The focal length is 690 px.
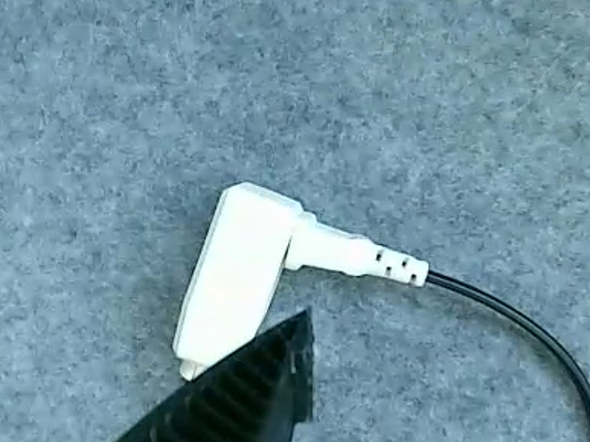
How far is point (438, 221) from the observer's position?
19.3 centimetres

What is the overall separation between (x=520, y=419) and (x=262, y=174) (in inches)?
4.04

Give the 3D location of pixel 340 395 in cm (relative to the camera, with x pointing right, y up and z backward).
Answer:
(1.3, -5.1, -20.0)

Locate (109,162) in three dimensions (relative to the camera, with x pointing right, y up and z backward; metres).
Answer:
(-0.054, 0.017, -0.209)

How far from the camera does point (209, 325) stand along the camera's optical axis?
0.18 m

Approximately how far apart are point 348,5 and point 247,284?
8.3 cm

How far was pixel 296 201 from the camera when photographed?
0.20 metres

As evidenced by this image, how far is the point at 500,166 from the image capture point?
0.19 metres

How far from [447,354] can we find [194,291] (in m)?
0.07

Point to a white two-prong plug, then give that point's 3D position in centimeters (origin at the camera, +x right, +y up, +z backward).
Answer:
[240, 273], at (-1.4, -1.3, -17.7)

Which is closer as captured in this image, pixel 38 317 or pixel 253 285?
pixel 253 285

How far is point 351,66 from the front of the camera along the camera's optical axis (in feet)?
0.64

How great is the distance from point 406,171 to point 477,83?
0.103 feet

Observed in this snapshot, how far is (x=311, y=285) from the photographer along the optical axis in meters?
0.20

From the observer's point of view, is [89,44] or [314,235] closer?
[314,235]

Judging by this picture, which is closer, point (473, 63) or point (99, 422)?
point (473, 63)

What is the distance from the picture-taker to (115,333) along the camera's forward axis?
211 millimetres

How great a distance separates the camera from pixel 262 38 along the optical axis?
20.0 cm
